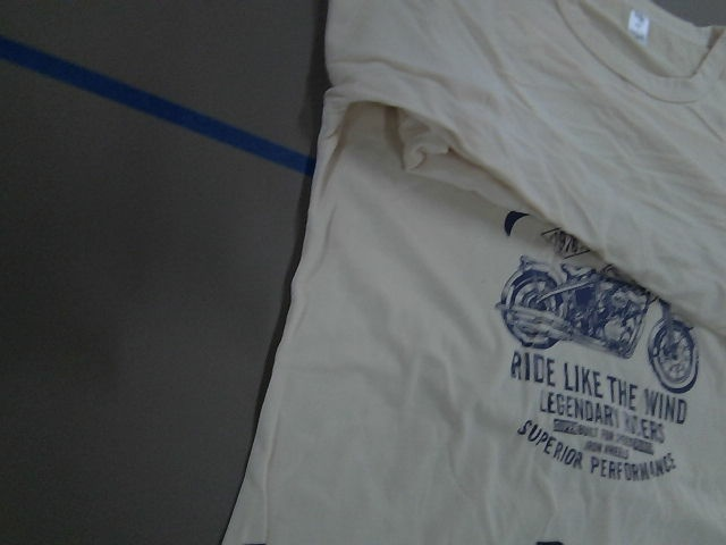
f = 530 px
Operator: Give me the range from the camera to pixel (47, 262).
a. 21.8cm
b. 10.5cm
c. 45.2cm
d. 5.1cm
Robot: a
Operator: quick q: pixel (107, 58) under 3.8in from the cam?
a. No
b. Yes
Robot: a
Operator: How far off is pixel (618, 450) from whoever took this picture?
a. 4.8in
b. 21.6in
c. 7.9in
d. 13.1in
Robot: d
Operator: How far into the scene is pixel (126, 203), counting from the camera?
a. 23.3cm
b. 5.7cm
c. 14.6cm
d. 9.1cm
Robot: a
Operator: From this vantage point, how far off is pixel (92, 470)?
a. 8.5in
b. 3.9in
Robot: a
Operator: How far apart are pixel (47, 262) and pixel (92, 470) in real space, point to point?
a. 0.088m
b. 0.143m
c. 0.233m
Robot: a
